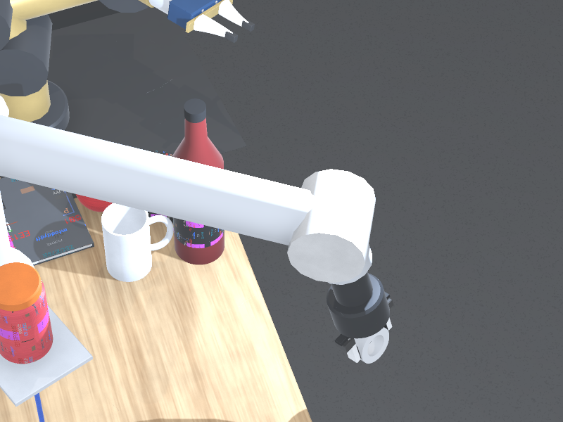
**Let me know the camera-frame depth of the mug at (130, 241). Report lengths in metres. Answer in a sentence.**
Looking through the camera, the mug at (130, 241) is about 2.09 m away.

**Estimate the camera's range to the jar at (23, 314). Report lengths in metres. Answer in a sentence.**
The estimated depth of the jar at (23, 314) from the camera is 1.64 m.

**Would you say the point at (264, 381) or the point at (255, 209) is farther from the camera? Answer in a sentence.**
Between the point at (264, 381) and the point at (255, 209), the greater distance from the camera belongs to the point at (264, 381).

